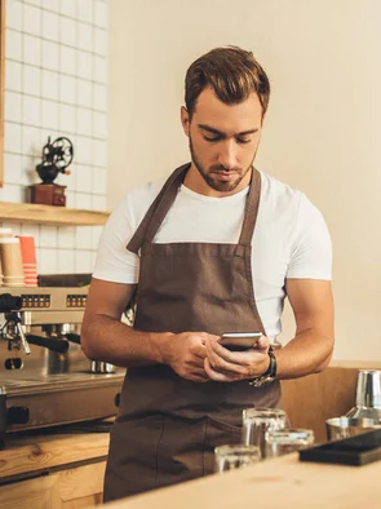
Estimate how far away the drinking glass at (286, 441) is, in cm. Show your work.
Edge pixels: (265, 445), (314, 438)
Real span ~ 6.7 cm
Span in the image = sqrt((314 - 265)**2 + (445 - 438)**2) = 49 px
Focal length ~ 990 px
Distance from the camera = focal length * real span / span in the image = 990 * 6.7 / 49 = 135.4 cm
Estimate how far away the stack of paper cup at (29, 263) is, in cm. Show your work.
Edge pixels: (25, 235), (33, 286)
Real span ~ 17.0 cm
Span in the image = sqrt((33 - 25)**2 + (286 - 235)**2) = 52 px
Distance from the camera = focal length * real span / span in the image = 990 * 17.0 / 52 = 323.7 cm
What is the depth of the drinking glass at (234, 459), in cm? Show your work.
Edge pixels: (214, 461), (259, 449)
Real span ~ 5.9 cm
Span in the image = sqrt((259 - 214)**2 + (461 - 449)**2) = 47 px
Distance from the camera = focal length * real span / span in the image = 990 * 5.9 / 47 = 124.3 cm
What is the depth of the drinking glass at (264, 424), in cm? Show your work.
Edge pixels: (242, 427), (288, 427)
Real span ~ 6.2 cm
Span in the image = 288 - 242 = 46 px
Distance from the camera = focal length * real span / span in the image = 990 * 6.2 / 46 = 133.4 cm
